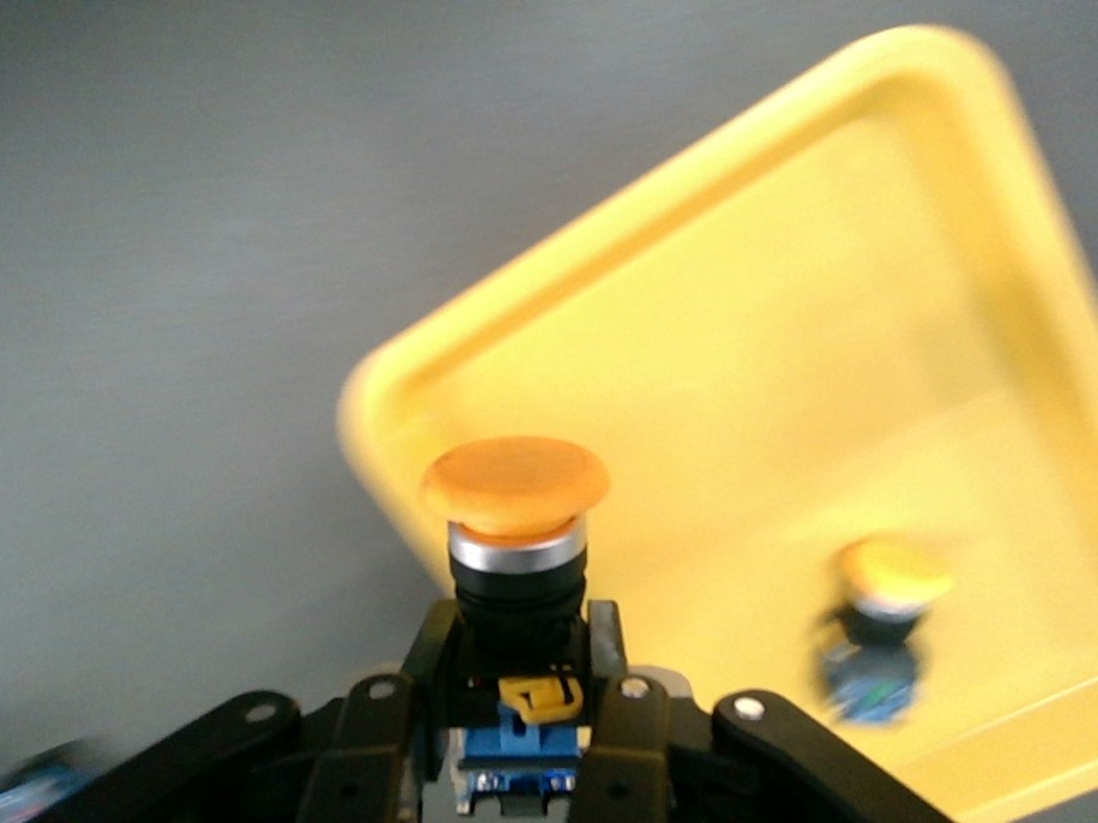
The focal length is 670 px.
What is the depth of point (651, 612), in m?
0.311
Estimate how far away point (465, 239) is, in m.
0.268
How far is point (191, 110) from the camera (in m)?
0.259
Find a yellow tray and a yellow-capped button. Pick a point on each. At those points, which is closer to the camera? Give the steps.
Yellow tray: pixel (822, 343), depth ≈ 27.1 cm
Yellow-capped button: pixel (513, 491), depth ≈ 13.0 cm
Comparison: 13.0 < 27.1
Answer: yellow-capped button
